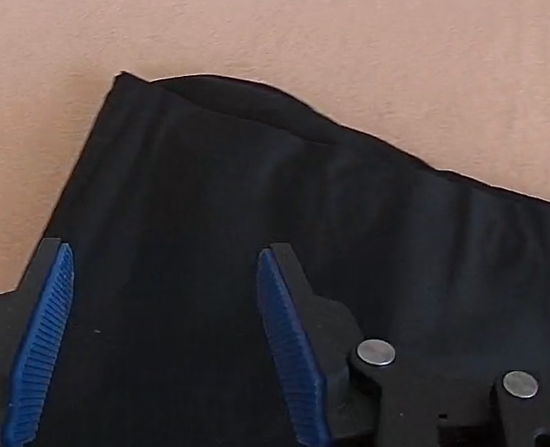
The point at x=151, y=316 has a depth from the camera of 18.8cm.
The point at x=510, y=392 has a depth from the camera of 7.8cm.
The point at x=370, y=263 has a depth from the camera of 18.1cm.
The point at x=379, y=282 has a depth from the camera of 18.0cm.
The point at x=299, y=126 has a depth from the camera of 20.7cm.
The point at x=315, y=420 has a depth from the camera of 7.9cm.
